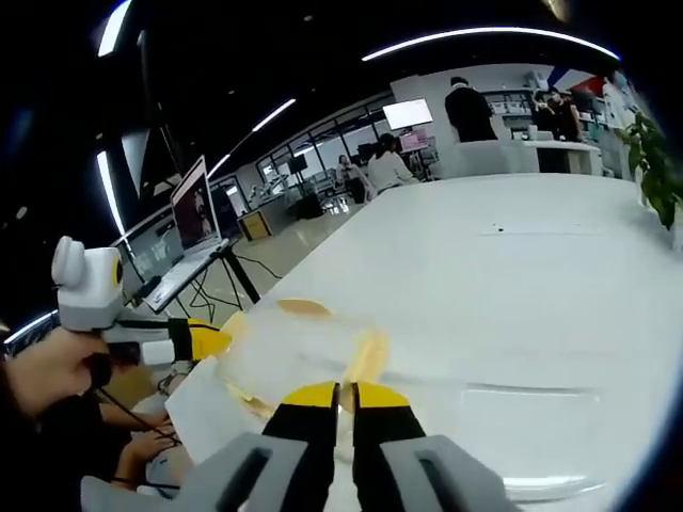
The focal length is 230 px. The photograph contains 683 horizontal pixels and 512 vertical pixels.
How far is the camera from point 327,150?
4.889 metres

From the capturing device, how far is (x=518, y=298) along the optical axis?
0.229 m

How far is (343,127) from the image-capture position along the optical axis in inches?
178.24

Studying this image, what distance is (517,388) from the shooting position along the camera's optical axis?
0.144 meters

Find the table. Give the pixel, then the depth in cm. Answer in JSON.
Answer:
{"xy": [512, 256], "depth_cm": 29.5}

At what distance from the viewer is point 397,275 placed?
0.386 meters

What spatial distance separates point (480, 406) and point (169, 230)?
606.1 cm

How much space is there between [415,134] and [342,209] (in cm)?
197.4

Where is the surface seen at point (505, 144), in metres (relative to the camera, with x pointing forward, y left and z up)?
(0.676, -0.712, 0.559)

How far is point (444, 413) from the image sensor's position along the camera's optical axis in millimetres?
164

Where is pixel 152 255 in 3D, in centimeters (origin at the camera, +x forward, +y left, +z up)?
(383.4, 448.4, 37.3)

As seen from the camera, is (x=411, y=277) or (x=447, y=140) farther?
(x=447, y=140)

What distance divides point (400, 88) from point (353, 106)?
1211 mm

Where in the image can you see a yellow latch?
(365, 357)

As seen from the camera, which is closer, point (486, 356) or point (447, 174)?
point (486, 356)

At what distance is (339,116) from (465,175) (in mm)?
4855

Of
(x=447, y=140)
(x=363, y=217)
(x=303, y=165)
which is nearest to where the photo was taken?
(x=363, y=217)

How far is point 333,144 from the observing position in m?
4.762

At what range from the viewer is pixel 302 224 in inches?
163.79
